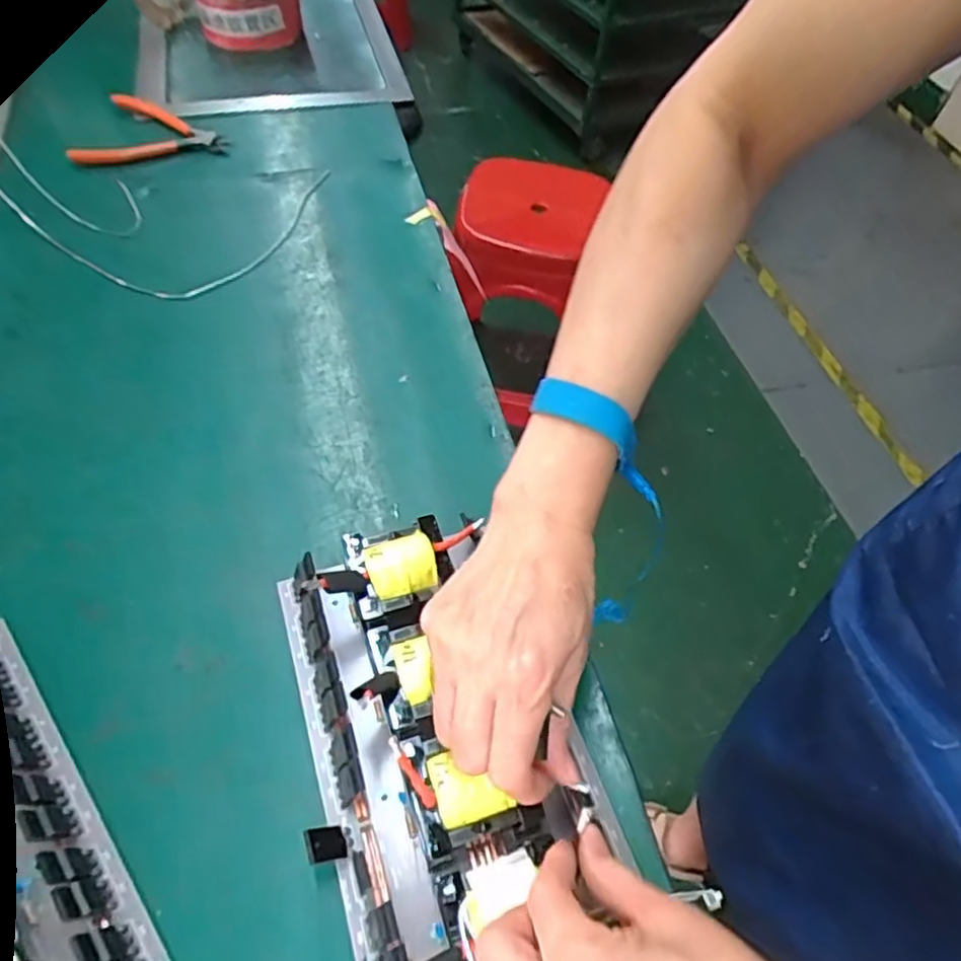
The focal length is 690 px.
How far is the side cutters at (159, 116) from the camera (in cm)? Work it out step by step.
Edge pixels: (65, 154), (223, 142)
True size ~ 15.5 cm
Size in pixels = sqrt((223 - 65)**2 + (154 - 142)**2) = 158 px
Distance from the camera = focal length * true size / size in pixels = 690 * 15.5 / 158 = 67.7 cm
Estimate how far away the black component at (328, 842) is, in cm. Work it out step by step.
Edge pixels: (306, 848), (346, 840)
True size ~ 2.0 cm
Size in pixels = sqrt((346 - 306)**2 + (848 - 840)**2) = 41 px
Distance from the camera = focal length * true size / size in pixels = 690 * 2.0 / 41 = 33.7 cm
